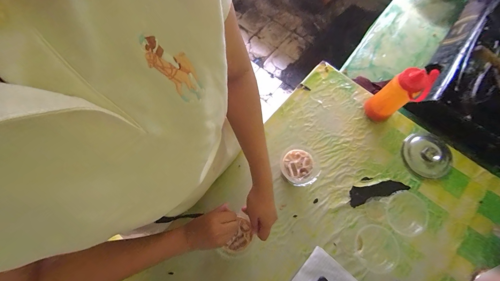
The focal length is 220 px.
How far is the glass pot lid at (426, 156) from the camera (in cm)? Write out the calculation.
Edges: (401, 156), (452, 156)
Physical size ≈ 14.7 cm
Size in the image = 452 − 401 = 51 px
Depth = focal length × physical size ÷ size in the image = 220 × 14.7 ÷ 51 = 63.4 cm
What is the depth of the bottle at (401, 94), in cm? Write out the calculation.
Edges: (367, 116), (436, 69)
Physical size ≈ 22.3 cm
Size in the image = √((436 − 367)² + (116 − 69)²) = 83 px
Depth = focal length × physical size ÷ size in the image = 220 × 22.3 ÷ 83 = 59.1 cm
